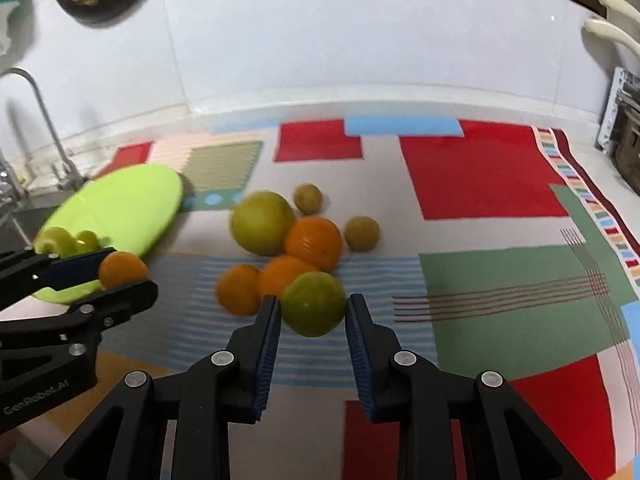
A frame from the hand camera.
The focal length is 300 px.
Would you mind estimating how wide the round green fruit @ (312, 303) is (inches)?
1.1 in

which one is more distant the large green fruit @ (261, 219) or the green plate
the green plate

